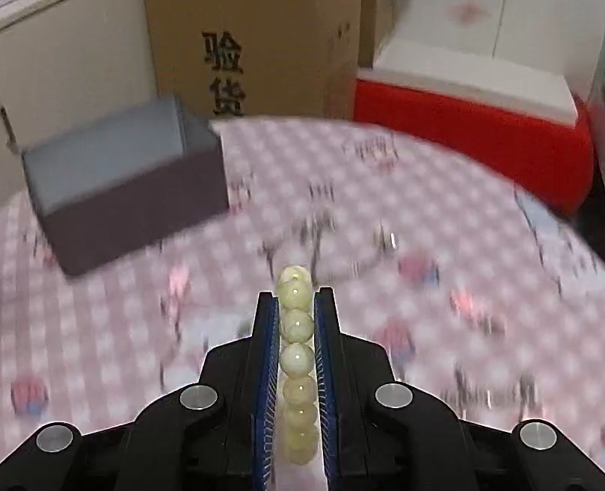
I want to know how far pixel (458,75) is from the camera. [cm]
127.9

How far off is pixel (304,453) from whoever took this picture in cm?
13.0

camera to pixel (380,212) distance pls
[cm]
36.6

What is the distance between the camera and pixel (272,88) in cm?
100.0

Which one is closer up, pixel (502,122) or pixel (424,193)?
pixel (424,193)

How far away from the viewer does pixel (34,372) sit in cm?
25.6

What's the straight distance from pixel (304,453) over to pixel (458,75) in cm?
136.9

How far would I have to move to get from pixel (502,122) to pixel (380,212) in a straight line in cm?
102.7

